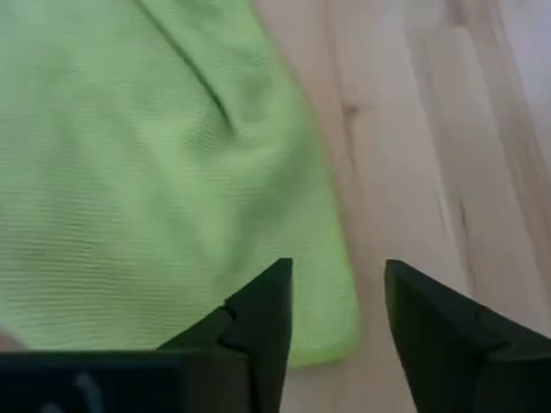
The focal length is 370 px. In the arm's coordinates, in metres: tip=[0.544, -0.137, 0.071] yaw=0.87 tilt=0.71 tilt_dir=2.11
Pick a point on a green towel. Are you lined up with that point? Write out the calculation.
Green towel: pixel (133, 185)
Spot straight below the gripper: (300, 291)
Offset right in the image ≈ -0.068 m
Offset up in the image ≈ 0.038 m
Image right, in the arm's axes = (cos(yaw), sin(yaw)) = (cos(0.87), sin(0.87)) = (0.645, 0.764)
Image up, in the arm's axes = (-sin(yaw), cos(yaw)) = (-0.764, 0.645)
Move = offset right × image right + offset up × image up = -0.068 × (0.645, 0.764) + 0.038 × (-0.764, 0.645) = (-0.073, -0.027) m
Goal = tip + move = (0.544, -0.137) + (-0.073, -0.027) = (0.471, -0.164) m
Distance to move = √((-0.073)² + (-0.027)²) = 0.078 m
Lined up (within 0.02 m)? 0.078 ≥ 0.02, so no
